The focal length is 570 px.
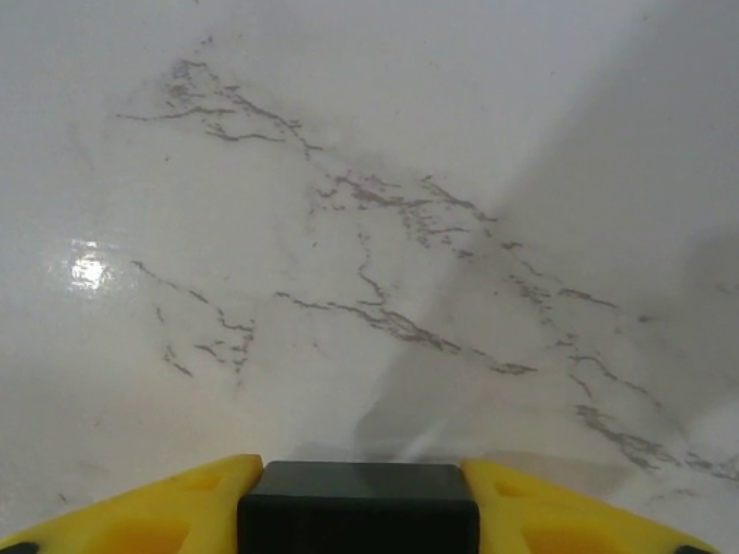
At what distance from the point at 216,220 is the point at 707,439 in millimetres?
95

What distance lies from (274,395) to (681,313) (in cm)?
7.3

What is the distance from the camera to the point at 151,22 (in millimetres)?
108

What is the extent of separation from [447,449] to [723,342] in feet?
0.168

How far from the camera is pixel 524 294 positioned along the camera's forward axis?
0.101 meters

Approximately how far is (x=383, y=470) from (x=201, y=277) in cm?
4.7

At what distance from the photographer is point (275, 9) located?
106 mm

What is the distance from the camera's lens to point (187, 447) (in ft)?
0.336

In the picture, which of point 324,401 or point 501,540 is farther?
point 324,401

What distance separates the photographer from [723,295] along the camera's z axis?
99mm

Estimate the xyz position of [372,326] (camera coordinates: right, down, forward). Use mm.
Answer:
(0, 9, 102)

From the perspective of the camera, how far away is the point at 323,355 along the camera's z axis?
0.336 ft

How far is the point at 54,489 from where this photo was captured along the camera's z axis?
0.103m

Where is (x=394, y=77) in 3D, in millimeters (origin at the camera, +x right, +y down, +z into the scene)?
(4, -37, 105)

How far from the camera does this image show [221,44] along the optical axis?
0.107m

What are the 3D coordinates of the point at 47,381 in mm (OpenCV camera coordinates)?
(-60, 20, 105)

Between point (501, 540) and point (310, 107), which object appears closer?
point (501, 540)

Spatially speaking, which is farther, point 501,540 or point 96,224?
point 96,224

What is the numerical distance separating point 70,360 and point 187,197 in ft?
0.123

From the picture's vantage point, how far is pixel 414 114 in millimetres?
104
